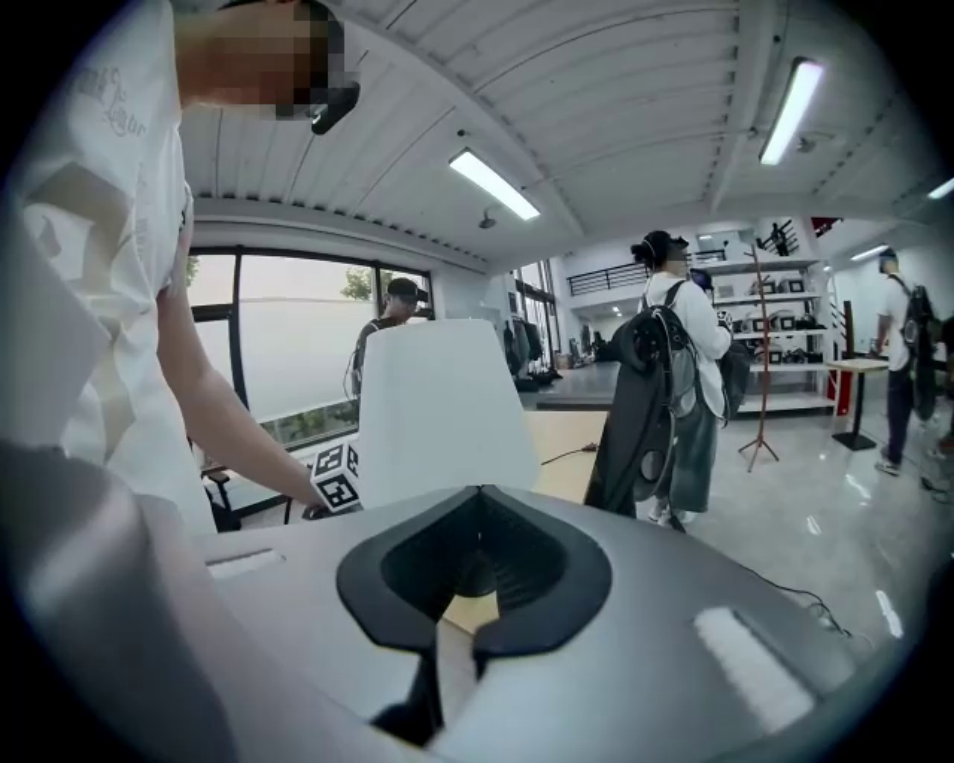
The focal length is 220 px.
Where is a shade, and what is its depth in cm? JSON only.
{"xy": [440, 412], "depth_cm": 18.2}
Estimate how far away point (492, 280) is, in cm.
443.5
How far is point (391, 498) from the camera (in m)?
0.17
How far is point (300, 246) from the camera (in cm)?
195.3
